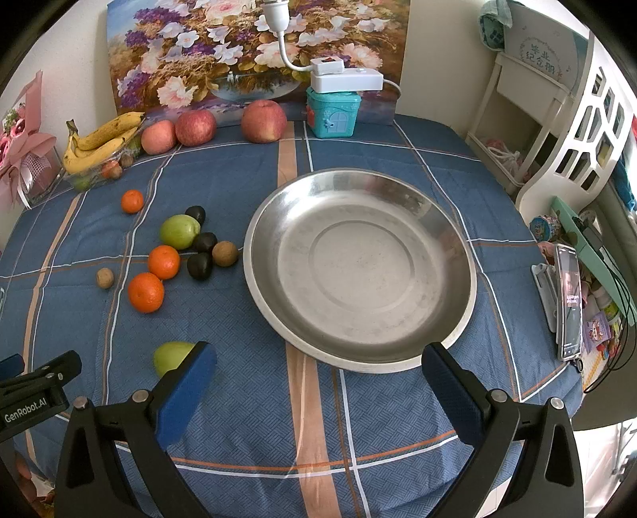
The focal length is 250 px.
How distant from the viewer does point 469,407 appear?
59mm

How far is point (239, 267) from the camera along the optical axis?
0.241m

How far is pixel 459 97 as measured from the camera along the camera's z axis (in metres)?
0.426

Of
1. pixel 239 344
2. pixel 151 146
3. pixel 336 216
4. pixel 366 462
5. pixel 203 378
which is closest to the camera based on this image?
pixel 203 378

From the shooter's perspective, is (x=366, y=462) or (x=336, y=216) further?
(x=336, y=216)

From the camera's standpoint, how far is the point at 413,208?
282 mm

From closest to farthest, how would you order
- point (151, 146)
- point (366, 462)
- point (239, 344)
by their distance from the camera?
point (366, 462)
point (239, 344)
point (151, 146)

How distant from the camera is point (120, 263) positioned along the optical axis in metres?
0.232

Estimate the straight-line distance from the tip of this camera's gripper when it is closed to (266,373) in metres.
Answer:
0.091

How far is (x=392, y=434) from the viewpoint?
0.167 meters

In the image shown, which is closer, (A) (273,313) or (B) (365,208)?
(A) (273,313)

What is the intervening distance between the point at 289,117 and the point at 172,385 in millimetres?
492

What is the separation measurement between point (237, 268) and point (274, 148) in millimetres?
226

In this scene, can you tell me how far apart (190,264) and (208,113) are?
30.6cm

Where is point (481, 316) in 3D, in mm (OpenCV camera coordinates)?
(185, 49, 227)

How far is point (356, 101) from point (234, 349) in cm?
39.9

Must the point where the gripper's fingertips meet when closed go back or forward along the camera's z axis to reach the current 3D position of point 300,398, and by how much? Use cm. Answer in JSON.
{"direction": "forward", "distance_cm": 5.3}

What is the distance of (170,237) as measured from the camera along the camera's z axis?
22.7 centimetres

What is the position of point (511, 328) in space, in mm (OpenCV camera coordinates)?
(233, 67, 221)

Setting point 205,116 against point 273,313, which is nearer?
point 273,313

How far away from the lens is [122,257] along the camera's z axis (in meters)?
0.236

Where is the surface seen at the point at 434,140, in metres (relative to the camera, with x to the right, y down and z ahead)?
(0.258, -0.293, 0.435)

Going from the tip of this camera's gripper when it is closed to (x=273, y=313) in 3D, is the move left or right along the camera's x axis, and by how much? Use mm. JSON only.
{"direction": "left", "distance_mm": 36}

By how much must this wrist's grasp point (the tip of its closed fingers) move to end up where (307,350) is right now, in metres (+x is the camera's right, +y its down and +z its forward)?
(-0.008, 0.021, 0.044)

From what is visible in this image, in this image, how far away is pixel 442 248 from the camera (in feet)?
0.845

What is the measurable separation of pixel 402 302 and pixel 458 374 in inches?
6.52

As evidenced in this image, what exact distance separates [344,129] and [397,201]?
194mm
